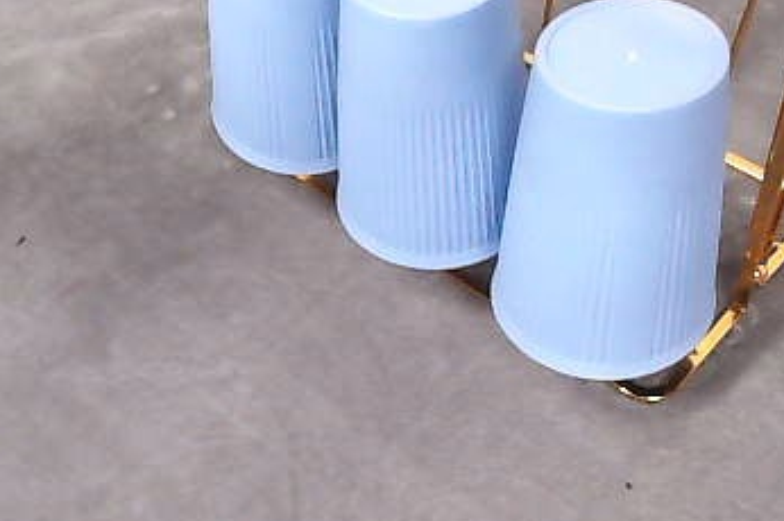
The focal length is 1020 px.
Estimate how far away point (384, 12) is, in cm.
31.9
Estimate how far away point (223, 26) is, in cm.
38.6
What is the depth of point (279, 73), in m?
0.384
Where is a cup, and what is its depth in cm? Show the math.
Pixel: (603, 286)
Edge pixels: (513, 180), (721, 195)
Apparent size = sqrt((721 - 513)^2 + (195 - 180)^2) = 209 px
Physical size: about 6.3 cm
Depth = focal length * physical size / apparent size = 1020 * 6.3 / 209 = 30.7 cm
